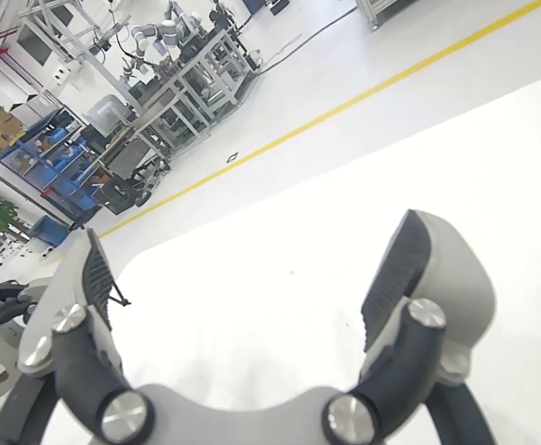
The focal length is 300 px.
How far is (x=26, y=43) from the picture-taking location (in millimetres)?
5742

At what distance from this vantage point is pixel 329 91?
94.33 inches

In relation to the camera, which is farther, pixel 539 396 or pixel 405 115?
pixel 405 115

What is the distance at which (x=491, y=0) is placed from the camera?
1.816m

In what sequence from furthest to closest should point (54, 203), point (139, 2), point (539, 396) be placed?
point (139, 2), point (54, 203), point (539, 396)

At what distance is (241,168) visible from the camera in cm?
242.7

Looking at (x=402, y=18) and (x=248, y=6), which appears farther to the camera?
(x=248, y=6)

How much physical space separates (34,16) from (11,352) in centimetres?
461.7

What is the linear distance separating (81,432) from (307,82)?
3019 millimetres

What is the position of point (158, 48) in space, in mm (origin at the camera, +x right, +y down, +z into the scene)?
(-1552, -2388, 3795)

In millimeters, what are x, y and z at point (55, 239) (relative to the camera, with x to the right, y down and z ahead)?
(-3780, 292, 4829)

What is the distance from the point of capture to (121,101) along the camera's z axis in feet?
13.246

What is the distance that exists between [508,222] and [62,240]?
6.046m

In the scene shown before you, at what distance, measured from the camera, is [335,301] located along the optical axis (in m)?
0.317

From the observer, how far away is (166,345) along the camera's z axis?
42.4cm

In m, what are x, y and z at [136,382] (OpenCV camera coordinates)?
(-0.190, 0.223, 0.407)

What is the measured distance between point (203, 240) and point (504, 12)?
82.93 inches

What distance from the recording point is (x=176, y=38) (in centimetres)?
336.9

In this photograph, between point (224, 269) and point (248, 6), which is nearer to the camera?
point (224, 269)

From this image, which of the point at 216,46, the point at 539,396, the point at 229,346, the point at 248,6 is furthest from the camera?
the point at 248,6

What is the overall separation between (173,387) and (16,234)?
6.423m

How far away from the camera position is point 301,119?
234.8 cm

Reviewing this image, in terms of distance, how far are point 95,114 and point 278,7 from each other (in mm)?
5365
